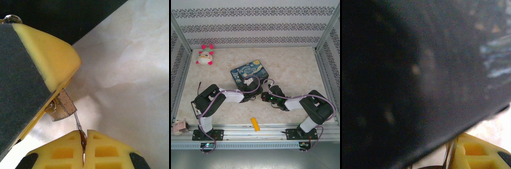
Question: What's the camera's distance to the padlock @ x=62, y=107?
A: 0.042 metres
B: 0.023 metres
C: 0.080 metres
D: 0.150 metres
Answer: C

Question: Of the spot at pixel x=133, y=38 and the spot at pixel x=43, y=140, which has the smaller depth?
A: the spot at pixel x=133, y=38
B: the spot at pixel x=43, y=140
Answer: A

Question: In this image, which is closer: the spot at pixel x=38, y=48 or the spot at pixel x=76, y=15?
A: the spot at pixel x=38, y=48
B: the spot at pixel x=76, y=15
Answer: A

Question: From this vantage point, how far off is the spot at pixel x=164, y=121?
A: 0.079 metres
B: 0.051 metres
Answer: A

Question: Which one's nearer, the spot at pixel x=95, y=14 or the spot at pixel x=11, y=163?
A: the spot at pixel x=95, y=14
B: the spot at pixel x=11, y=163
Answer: A

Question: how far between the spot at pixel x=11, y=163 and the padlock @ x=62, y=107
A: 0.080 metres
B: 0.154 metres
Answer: B

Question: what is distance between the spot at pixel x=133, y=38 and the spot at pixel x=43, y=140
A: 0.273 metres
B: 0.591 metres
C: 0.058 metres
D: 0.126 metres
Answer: D

